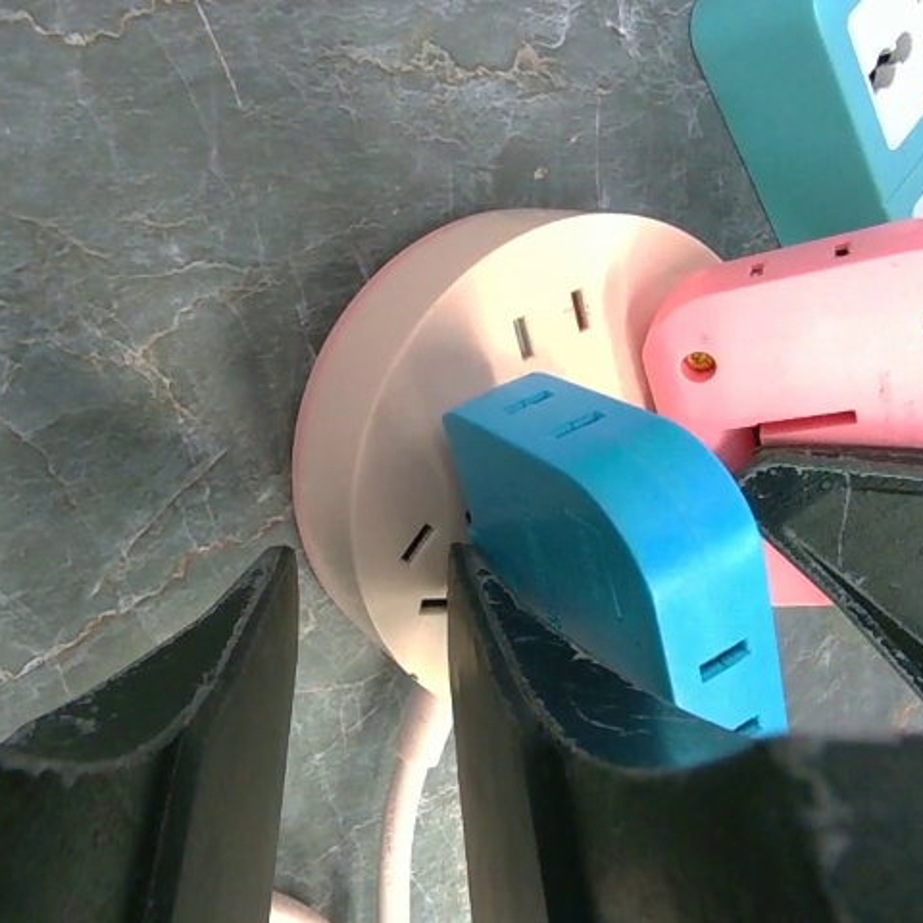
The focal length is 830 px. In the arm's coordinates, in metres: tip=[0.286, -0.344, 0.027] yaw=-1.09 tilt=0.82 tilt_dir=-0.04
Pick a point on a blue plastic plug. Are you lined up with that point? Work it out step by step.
Blue plastic plug: pixel (618, 537)
Spot straight below the gripper: (367, 568)
Offset right in the picture ~ 0.001 m
Offset up in the picture ~ 0.020 m
Picture right, in the arm's axes = (cos(yaw), sin(yaw)) = (cos(-1.09), sin(-1.09)) = (0.462, -0.887)
Picture up, in the arm's axes = (-sin(yaw), cos(yaw)) = (0.887, 0.462)
Move = offset right * picture right + offset up * picture up = 0.001 * (0.462, -0.887) + 0.020 * (0.887, 0.462) = (0.018, 0.008) m
Target = tip + move = (0.286, -0.344) + (0.018, 0.008) = (0.304, -0.336) m
Length of the move = sqrt(0.018**2 + 0.008**2) = 0.01970 m
Lined up (within 0.02 m)? 0.01970 < 0.02, so yes
